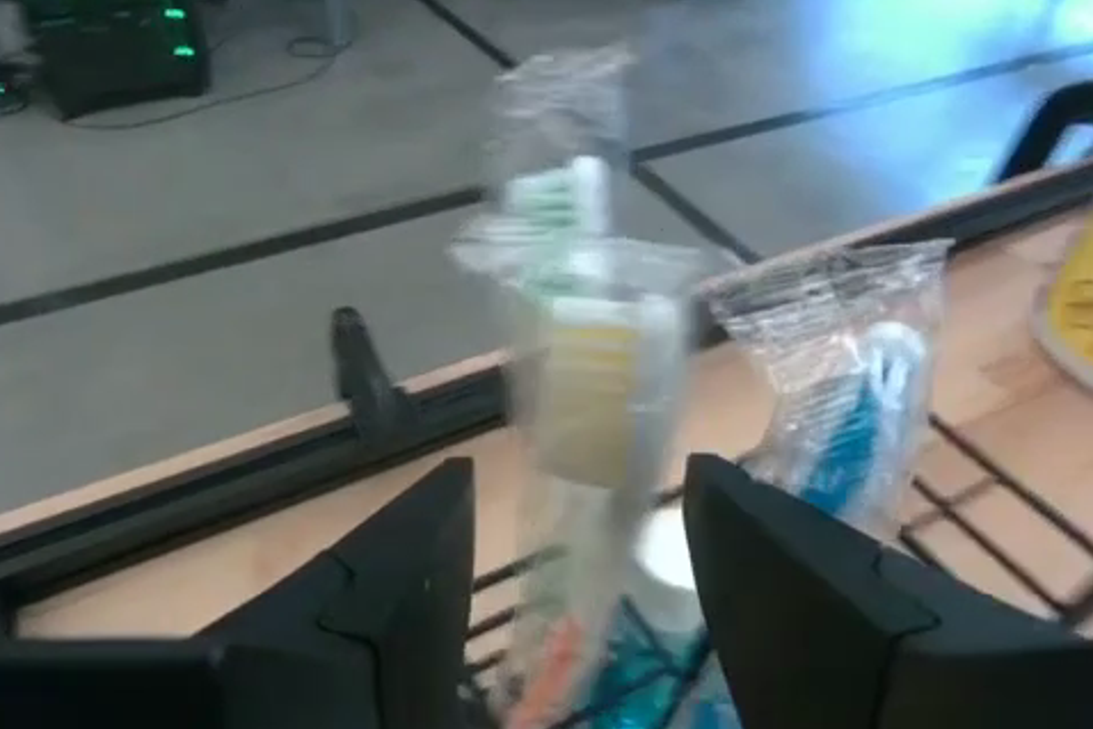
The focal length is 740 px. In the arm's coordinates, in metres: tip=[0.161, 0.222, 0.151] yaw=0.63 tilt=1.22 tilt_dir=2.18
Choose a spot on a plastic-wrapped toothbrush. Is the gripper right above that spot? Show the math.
Plastic-wrapped toothbrush: pixel (563, 325)
Where the gripper would land: (589, 483)
Offset right in the image ≈ -0.006 m
Offset up in the image ≈ 0.009 m
Image right, in the arm's axes = (cos(yaw), sin(yaw)) = (cos(0.63), sin(0.63)) = (0.808, 0.589)
Image up, in the arm's axes = (-sin(yaw), cos(yaw)) = (-0.589, 0.808)
Move = offset right × image right + offset up × image up = -0.006 × (0.808, 0.589) + 0.009 × (-0.589, 0.808) = (-0.010, 0.004) m
New position = tip + move = (0.161, 0.222) + (-0.010, 0.004) = (0.151, 0.226) m
Length of the move = √((-0.010)² + 0.004²) = 0.011 m
Lined up (within 0.02 m)? 0.011 < 0.02, so yes
